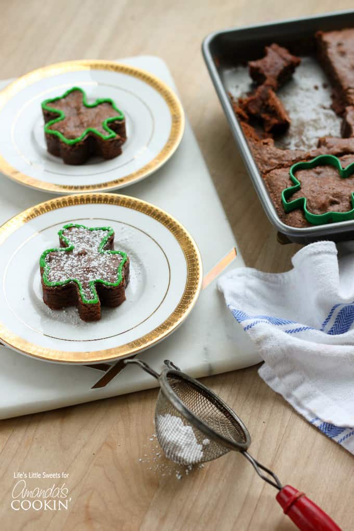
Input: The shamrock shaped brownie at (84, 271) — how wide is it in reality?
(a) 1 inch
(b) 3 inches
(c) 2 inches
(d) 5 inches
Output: b
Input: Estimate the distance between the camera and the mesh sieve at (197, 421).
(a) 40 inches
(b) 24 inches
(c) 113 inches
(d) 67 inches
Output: b
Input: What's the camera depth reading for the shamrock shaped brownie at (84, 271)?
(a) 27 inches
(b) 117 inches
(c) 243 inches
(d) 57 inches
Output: a
